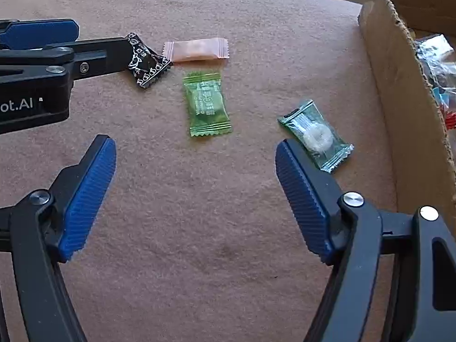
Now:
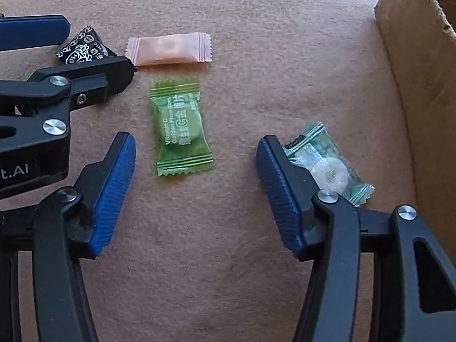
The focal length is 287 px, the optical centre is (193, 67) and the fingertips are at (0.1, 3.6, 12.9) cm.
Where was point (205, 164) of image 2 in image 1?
[226, 129]
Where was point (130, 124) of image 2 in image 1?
[167, 103]
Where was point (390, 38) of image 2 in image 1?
[368, 39]
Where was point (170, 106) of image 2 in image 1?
[199, 88]
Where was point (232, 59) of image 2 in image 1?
[243, 57]
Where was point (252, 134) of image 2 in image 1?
[259, 108]
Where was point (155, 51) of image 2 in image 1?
[186, 51]
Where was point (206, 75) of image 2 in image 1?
[225, 68]
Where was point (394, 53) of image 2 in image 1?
[370, 49]
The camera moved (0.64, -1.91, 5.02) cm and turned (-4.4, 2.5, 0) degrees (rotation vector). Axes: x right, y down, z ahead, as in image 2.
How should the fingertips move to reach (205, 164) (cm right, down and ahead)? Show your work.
Same point in image 1: (226, 129)
Lens distortion: small
Corrected for the turn = (226, 129) rotated by (4.4, -2.5, 0) degrees = (213, 106)
Disparity in y = 106 - 164 = -58 px
Pixels from centre = 106 - 67 = 39 px
Depth = (focal length * move down - pixels from centre * move ahead) / disparity = (287 * (-1.91) - 39 * 5.02) / (-58) = (-548.17 - 195.78) / (-58) = -743.95 / (-58) = 12.8 cm
Right of the camera ~ 0.6 cm
Down from the camera ~ 4.5 cm
From the fingertips = (right, down, depth) - fingertips = (0.6, 4.5, 12.8) - (0.1, 3.6, 12.9) = (0.5, 0.9, -0.1) cm
Would the fingertips close on that exact spot? yes
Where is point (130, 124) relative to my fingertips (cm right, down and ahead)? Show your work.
Same point in image 1: (167, 103)
Lens distortion: small
Corrected for the turn = (167, 103) rotated by (4.4, -2.5, 0) degrees = (155, 81)
Disparity in y = 81 - 124 = -43 px
Pixels from centre = 81 - 67 = 14 px
Depth = (focal length * move down - pixels from centre * move ahead) / disparity = (287 * (-1.91) - 14 * 5.02) / (-43) = (-548.17 - 70.28) / (-43) = -618.45 / (-43) = 14.4 cm
Right of the camera = (x - centre x) * depth / focal length = (130 - 193) * 14.4 / 287 = -3.2 cm
Down from the camera = (y - centre y) * depth / focal length = (124 - 67) * 14.4 / 287 = 2.9 cm
From the fingertips = (right, down, depth) - fingertips = (-3.2, 2.9, 14.4) - (0.1, 3.6, 12.9) = (-3.3, -0.7, 1.5) cm
Would the fingertips close on that exact spot? no
